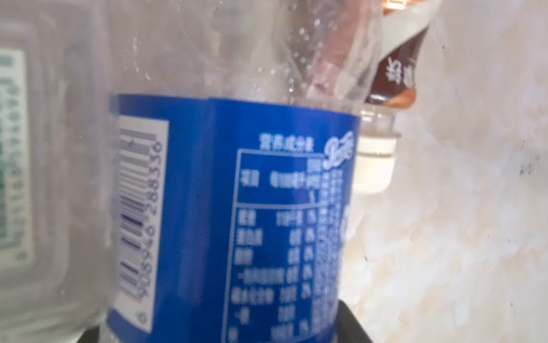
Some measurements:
Prompt: Find the real distance, not the image one, between the spot at pixel [395, 41] and the spot at pixel [156, 308]. I need it in m.
Response: Around 0.096 meters.

Prompt: camera to the spot at pixel [386, 223] distance pls
I need it in m.
Response: Around 0.183 meters.

Prompt: Checking: how far is the spot at pixel [439, 251] from my camera right now (m)?
Response: Around 0.212 meters.

